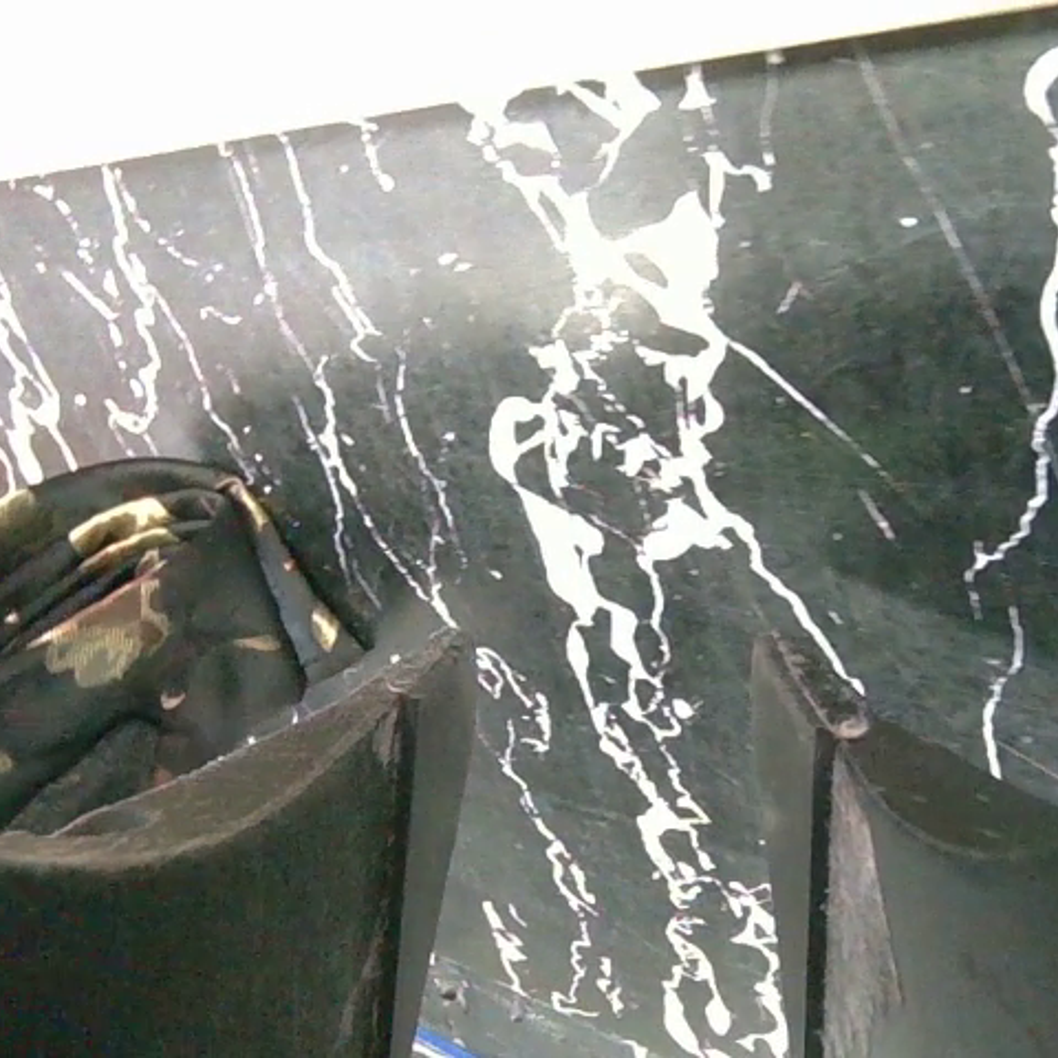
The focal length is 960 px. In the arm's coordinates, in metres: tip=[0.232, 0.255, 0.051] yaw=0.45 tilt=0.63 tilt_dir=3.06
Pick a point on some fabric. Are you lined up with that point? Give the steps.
Fabric: at (69, 651)
Where the gripper would land if it went straight down: (723, 539)
Error right in the image ≈ -0.129 m
Error up in the image ≈ -0.039 m
Image right, in the arm's axes = (cos(yaw), sin(yaw)) = (cos(0.45), sin(0.45)) = (0.900, 0.435)
Image up, in the arm's axes = (-sin(yaw), cos(yaw)) = (-0.435, 0.900)
Move = error right * image right + error up * image up = -0.129 * (0.900, 0.435) + (-0.039) * (-0.435, 0.900) = (-0.099, -0.091) m
Target = tip + move = (0.232, 0.255) + (-0.099, -0.091) = (0.133, 0.164) m
Length of the move = sqrt((-0.099)^2 + (-0.091)^2) = 0.134 m
Lined up (within 0.02 m)? 0.134 >= 0.02, so no
